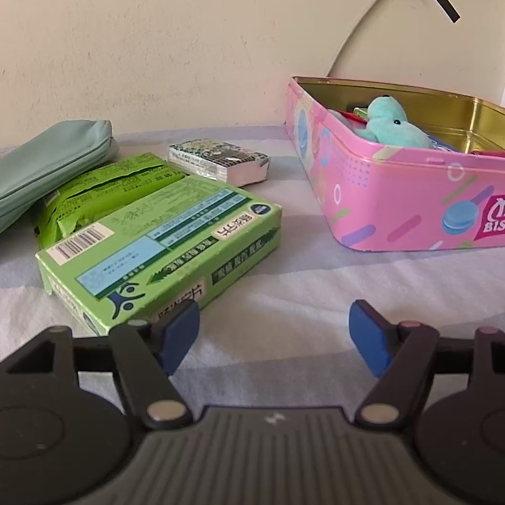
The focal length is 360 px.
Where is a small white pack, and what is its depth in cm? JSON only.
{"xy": [219, 160], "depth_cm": 27.8}
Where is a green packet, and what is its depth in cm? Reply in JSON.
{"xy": [108, 192], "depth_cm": 23.1}
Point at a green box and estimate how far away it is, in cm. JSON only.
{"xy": [161, 245], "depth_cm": 17.6}
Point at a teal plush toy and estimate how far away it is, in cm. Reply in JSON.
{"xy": [393, 127], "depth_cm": 27.8}
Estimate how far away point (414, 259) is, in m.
0.223
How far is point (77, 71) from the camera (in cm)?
38.0
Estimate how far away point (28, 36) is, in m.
0.334
